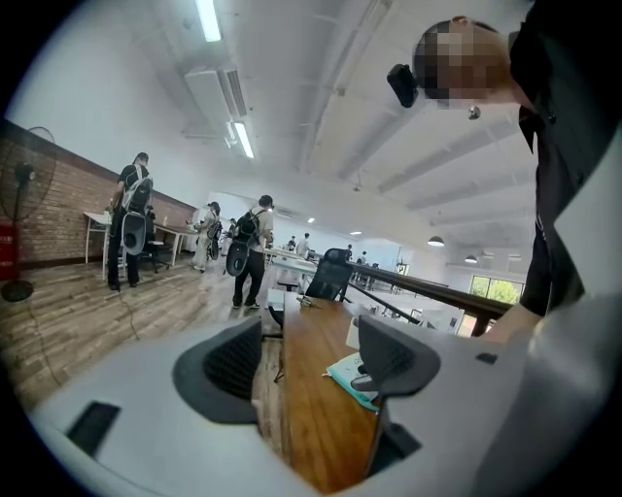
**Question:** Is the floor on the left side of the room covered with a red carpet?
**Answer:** No, the floor there has a wood-plank look.

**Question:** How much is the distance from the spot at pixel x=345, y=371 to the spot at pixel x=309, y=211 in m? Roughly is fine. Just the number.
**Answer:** 4.2

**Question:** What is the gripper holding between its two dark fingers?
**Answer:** Nothing

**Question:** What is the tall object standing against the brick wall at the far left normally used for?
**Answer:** It is a fan, normally used to blow air and cool people down.

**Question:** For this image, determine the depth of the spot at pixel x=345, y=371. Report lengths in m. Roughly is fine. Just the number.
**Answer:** 0.3

